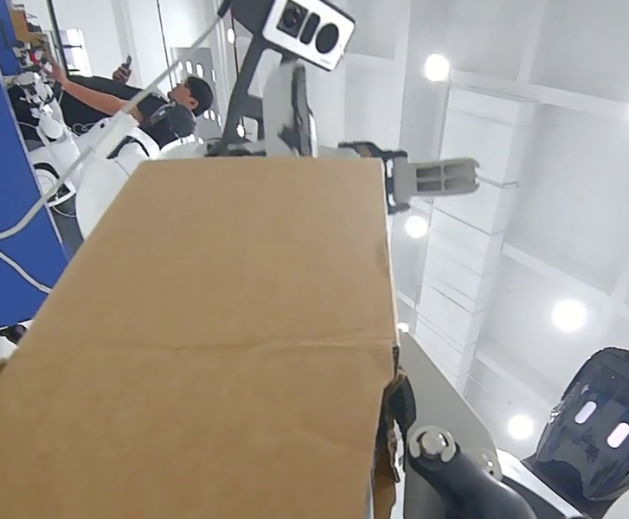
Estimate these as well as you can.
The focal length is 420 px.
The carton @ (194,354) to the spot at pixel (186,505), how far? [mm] 30mm
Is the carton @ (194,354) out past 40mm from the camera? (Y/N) Y
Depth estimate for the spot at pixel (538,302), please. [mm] 5115mm
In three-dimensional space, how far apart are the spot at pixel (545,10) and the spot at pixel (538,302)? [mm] 3437mm
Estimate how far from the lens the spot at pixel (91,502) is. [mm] 66mm
